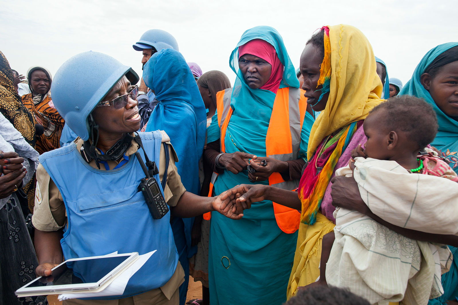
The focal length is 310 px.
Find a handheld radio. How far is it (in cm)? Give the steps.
Position in the image: (152, 193)
Opposite edges: (137, 151), (161, 217)
Apparent size = sqrt((161 - 137)^2 + (217 - 151)^2) = 70 px
Real size ≈ 23.0 cm
Distance = focal length * real size / apparent size = 310 * 23.0 / 70 = 101.9 cm
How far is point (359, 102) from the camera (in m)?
0.983
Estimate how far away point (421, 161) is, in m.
0.811
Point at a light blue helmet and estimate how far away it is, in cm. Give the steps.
Position in the image: (86, 87)
Opposite edges: (61, 116), (111, 57)
Apparent size = sqrt((111 - 61)^2 + (116 - 57)^2) = 77 px
Real size ≈ 23.8 cm
Distance = focal length * real size / apparent size = 310 * 23.8 / 77 = 95.8 cm
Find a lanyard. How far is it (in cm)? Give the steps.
Position in the image: (118, 165)
Opposite edges: (100, 161), (127, 162)
Apparent size = sqrt((127 - 100)^2 + (162 - 161)^2) = 27 px
Real size ≈ 9.0 cm
Distance = focal length * real size / apparent size = 310 * 9.0 / 27 = 103.3 cm
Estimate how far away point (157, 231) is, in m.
1.044
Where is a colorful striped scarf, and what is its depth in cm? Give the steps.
Position in the image: (322, 171)
Opposite edges: (301, 221), (355, 121)
Apparent size = sqrt((355 - 301)^2 + (221 - 121)^2) = 114 px
Real size ≈ 38.7 cm
Distance = focal length * real size / apparent size = 310 * 38.7 / 114 = 105.2 cm
